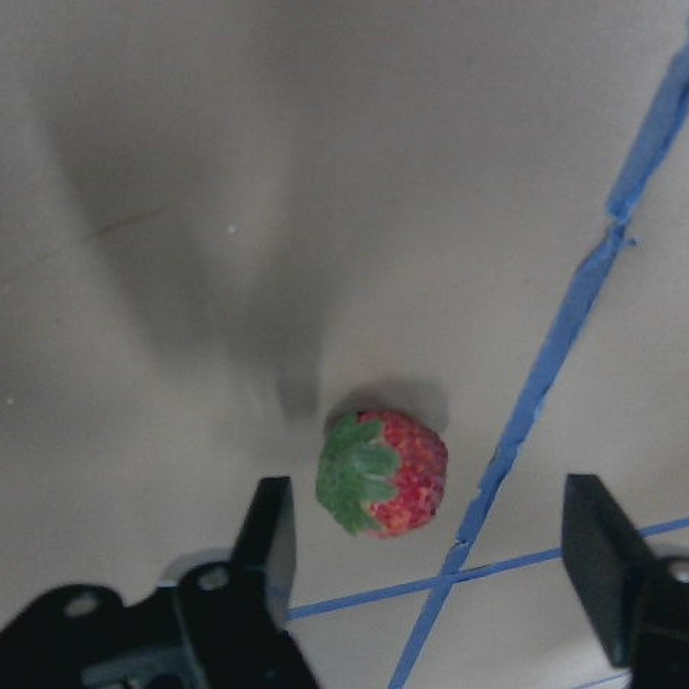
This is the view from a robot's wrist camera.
- which direction should the robot hand go, and how much, to face the strawberry straight on
Report lengths in centimetres. Return JSON. Use signs: + is right and down.
- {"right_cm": -1.2, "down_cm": -0.8}
- Checking: how far is the strawberry from my camera right now in centimetres? Return JSON.
- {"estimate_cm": 15.7}
